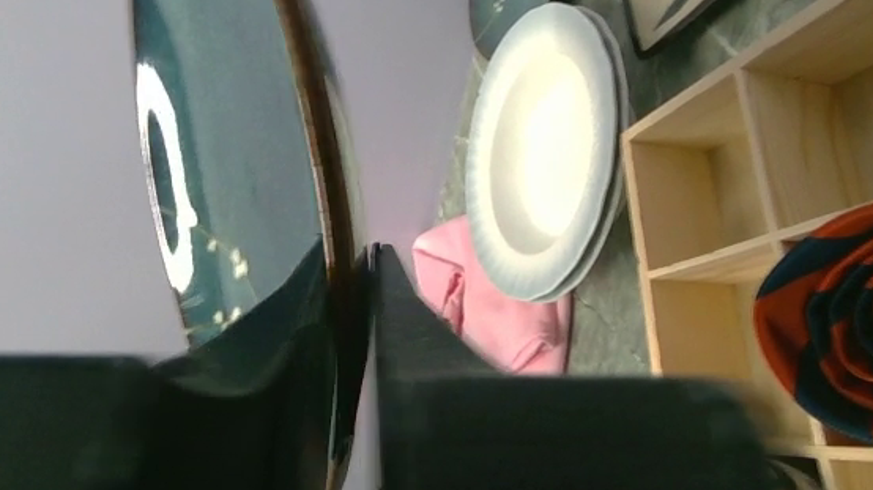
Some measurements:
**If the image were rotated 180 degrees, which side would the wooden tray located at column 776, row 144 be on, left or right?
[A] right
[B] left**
B

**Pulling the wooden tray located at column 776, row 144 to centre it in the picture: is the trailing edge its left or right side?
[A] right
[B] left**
A

